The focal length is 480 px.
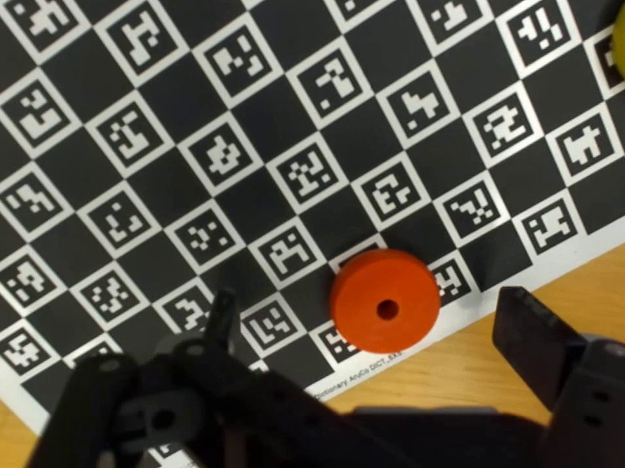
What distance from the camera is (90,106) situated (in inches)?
5.53

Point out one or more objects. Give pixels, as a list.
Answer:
- orange ring (364, 294)

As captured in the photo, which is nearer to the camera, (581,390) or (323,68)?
(581,390)

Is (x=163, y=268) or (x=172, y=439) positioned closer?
(x=172, y=439)

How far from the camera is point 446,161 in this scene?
158 mm

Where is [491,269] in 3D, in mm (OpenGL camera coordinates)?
(62, -12, -172)

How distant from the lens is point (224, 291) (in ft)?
0.480

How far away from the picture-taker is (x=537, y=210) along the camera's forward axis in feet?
0.547

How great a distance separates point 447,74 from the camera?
149 millimetres

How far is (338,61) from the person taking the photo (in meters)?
0.144

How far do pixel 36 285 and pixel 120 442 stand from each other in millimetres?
87

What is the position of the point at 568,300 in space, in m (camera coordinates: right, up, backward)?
(0.095, -0.025, -0.186)

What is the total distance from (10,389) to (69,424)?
0.356 feet

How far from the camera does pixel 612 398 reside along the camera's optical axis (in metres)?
0.095

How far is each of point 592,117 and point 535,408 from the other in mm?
115

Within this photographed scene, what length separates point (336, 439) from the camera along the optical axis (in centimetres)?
7.9

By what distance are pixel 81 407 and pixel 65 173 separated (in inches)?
3.30

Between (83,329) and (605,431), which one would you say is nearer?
(605,431)
